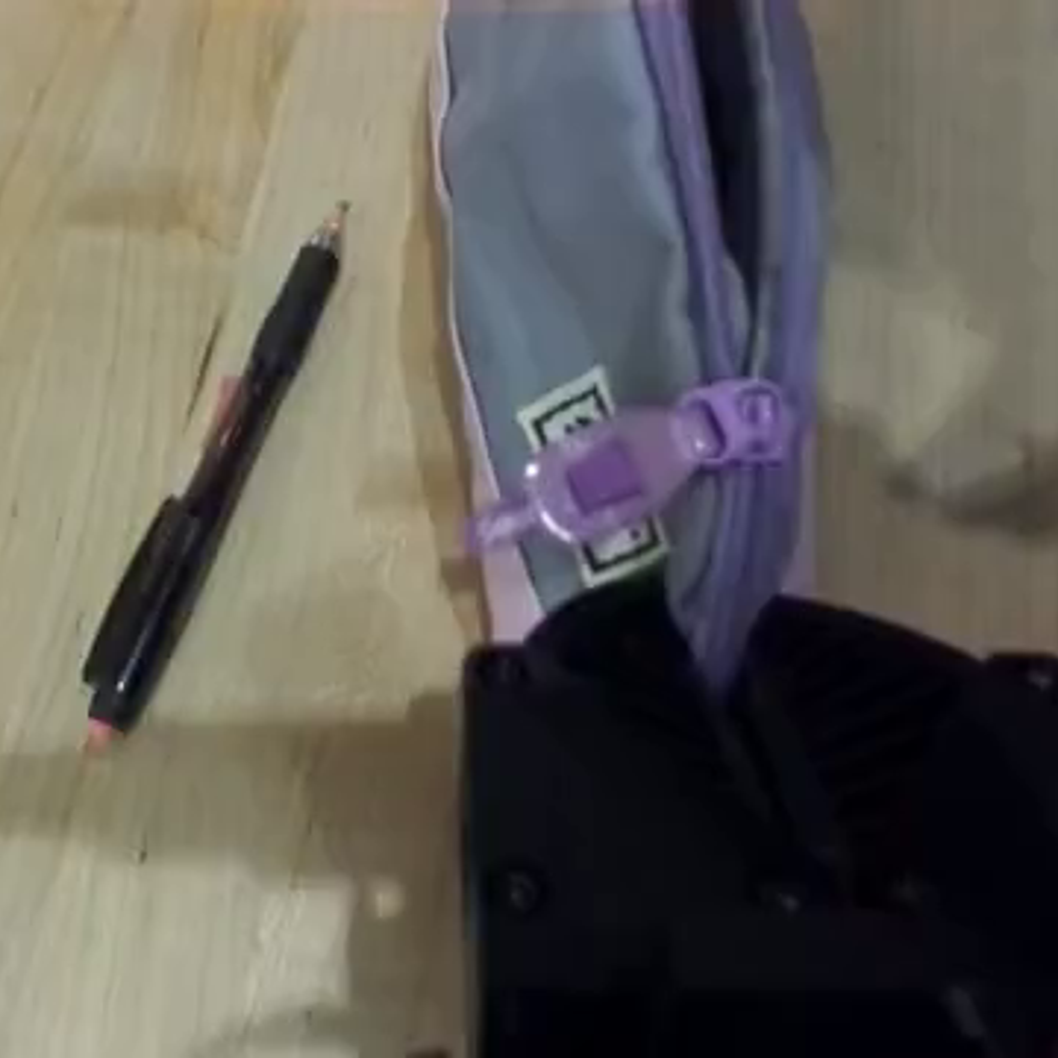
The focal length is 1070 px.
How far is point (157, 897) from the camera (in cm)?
22.9
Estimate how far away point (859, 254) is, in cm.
29.0
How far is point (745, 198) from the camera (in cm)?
18.2
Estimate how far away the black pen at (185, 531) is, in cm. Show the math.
Physical size ≈ 14.3 cm
Opposite edges: (95, 726), (335, 212)
Size in pixels = √((335 - 95)² + (726 - 212)²) = 567 px
Depth = focal length × physical size / size in pixels = 1070 × 14.3 / 567 = 27.0 cm
